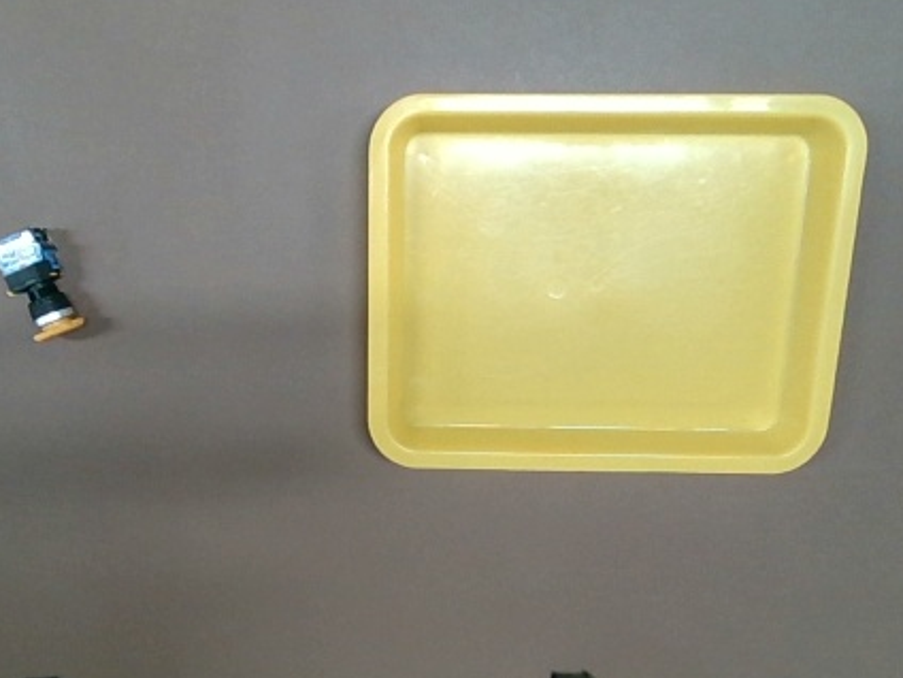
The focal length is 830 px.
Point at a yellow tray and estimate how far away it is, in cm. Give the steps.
Position in the image: (610, 273)
Opposite edges: (369, 284), (846, 284)
Size in pixels = 846 - 369 = 477 px
Physical size ≈ 33.3 cm
Distance = focal length · physical size / size in pixels = 830 · 33.3 / 477 = 57.9 cm
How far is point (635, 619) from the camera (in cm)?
66.2
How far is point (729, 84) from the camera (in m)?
0.562
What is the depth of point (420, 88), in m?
0.574
